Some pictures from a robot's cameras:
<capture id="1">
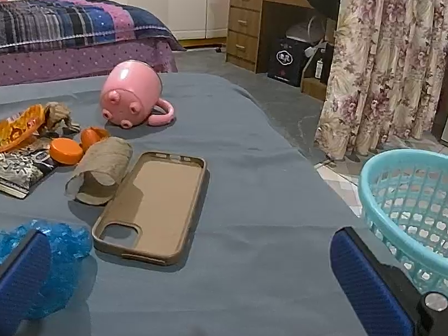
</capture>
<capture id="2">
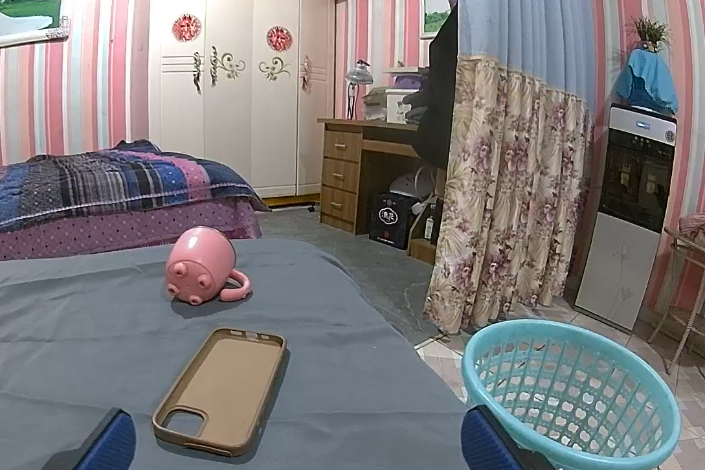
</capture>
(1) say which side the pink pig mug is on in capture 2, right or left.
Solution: Left
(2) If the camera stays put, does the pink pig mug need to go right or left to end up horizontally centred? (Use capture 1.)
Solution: Right
